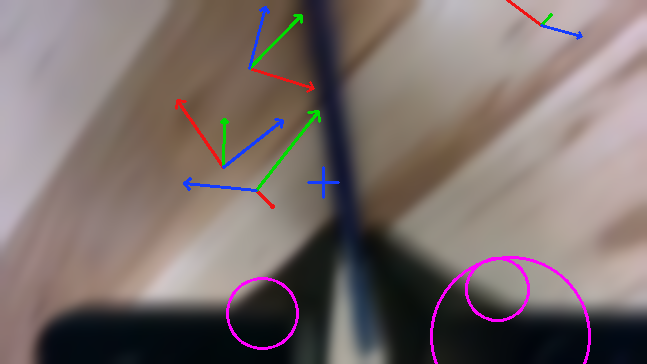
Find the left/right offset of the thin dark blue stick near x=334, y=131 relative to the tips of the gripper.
I'd say 8 mm to the left.

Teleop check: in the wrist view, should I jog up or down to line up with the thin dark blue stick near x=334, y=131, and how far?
That's 38 mm up, gripper frame.

